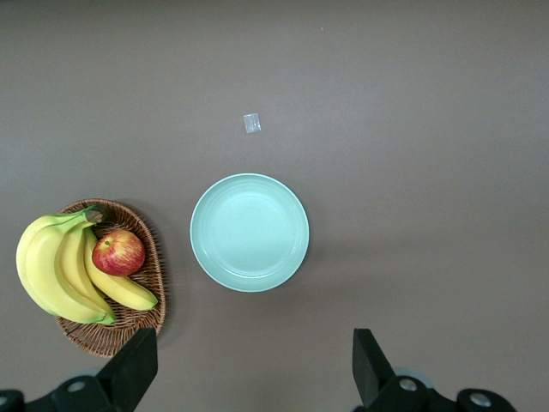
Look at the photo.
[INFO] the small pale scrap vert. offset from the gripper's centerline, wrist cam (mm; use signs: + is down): -177
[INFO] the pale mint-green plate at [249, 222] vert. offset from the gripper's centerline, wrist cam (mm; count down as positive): -5
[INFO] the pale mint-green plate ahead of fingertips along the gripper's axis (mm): 402
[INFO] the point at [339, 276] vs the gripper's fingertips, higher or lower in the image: higher
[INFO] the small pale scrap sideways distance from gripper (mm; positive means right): -34
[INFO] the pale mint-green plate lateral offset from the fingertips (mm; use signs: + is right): -38
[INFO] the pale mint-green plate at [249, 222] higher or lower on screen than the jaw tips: higher
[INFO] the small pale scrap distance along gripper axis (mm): 405
